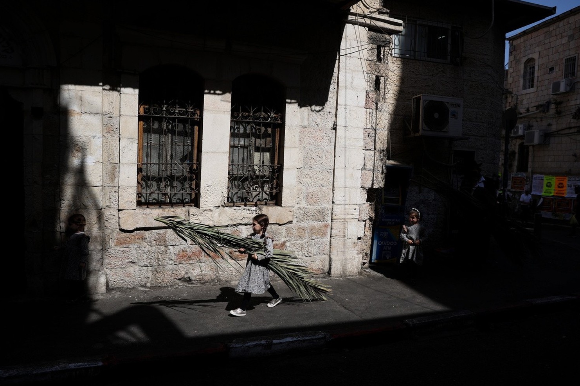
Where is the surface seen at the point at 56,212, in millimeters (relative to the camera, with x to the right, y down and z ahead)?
(-3052, 259, 6014)

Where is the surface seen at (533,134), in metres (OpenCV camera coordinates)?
(11.26, -2.69, 21.25)

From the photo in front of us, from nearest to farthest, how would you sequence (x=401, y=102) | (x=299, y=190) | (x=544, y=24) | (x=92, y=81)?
(x=92, y=81) < (x=299, y=190) < (x=401, y=102) < (x=544, y=24)

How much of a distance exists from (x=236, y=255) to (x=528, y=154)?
19781 mm

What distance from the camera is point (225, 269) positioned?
7165mm

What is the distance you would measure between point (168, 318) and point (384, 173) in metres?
4.67

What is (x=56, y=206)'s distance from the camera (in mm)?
6018

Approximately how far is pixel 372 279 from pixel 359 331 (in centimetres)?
260

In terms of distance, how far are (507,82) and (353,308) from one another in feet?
72.5

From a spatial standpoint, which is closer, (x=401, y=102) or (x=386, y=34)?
(x=386, y=34)

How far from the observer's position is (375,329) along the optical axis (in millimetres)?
5365

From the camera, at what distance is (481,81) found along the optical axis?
434 inches

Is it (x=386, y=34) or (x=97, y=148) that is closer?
(x=97, y=148)

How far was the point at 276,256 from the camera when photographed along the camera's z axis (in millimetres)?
6058

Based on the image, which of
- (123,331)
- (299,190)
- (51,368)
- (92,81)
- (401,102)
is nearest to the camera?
(51,368)

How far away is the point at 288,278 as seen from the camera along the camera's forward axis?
609 centimetres

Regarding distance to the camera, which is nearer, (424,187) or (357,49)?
(357,49)

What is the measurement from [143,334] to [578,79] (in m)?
21.1

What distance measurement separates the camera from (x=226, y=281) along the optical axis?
7.18 m

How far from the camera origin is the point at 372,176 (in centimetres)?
820

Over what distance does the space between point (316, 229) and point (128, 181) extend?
10.1 ft

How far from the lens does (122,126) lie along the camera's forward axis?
626 cm

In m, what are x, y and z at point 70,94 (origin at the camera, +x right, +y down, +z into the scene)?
(-2.83, -1.27, 5.95)
